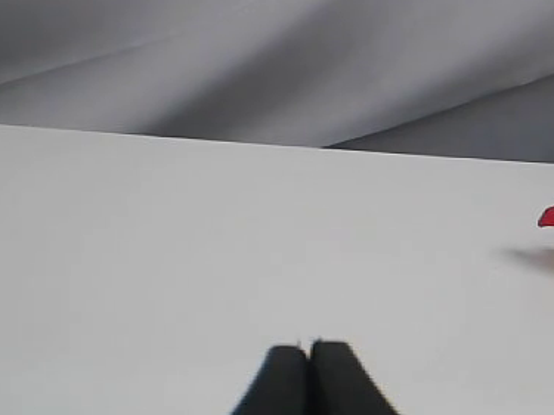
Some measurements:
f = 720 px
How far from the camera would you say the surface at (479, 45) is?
It's roughly 737 mm from the lens.

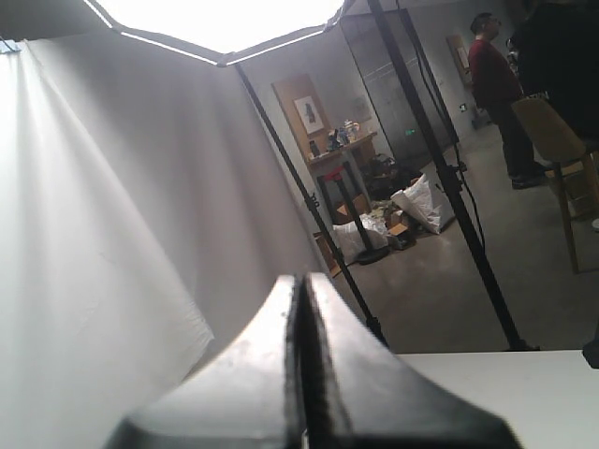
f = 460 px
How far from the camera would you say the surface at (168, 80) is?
It's roughly 1003 mm from the lens.

